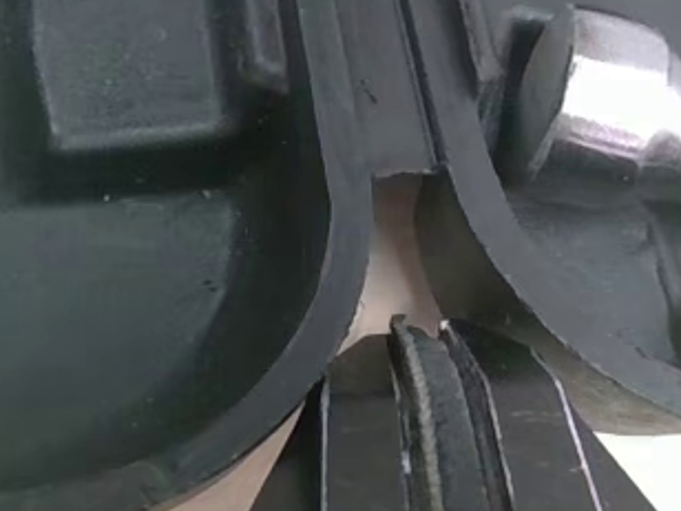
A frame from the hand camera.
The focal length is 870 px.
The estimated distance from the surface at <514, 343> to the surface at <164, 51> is 54 millimeters.
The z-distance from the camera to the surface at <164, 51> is 104 millimeters.
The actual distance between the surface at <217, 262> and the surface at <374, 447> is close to 40 millimeters.
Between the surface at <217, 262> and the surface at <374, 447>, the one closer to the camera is the surface at <374, 447>.
